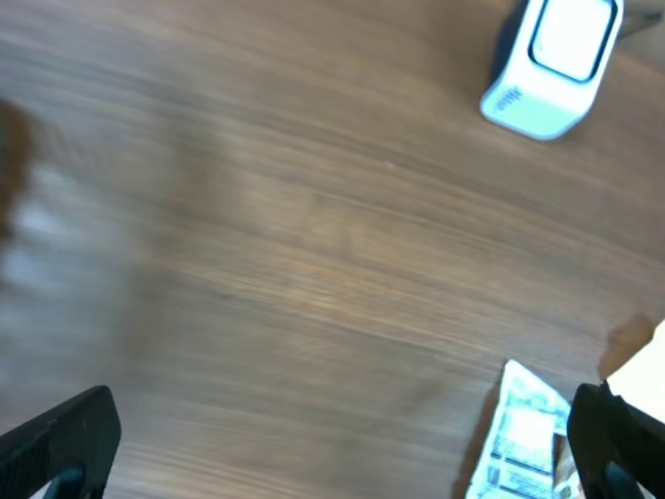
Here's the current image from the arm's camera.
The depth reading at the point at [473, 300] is 16 inches.
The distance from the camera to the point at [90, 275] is 13 inches.
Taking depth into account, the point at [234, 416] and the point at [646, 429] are 12 inches apart.
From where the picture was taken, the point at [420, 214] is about 16 inches away.
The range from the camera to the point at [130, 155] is 14 inches.
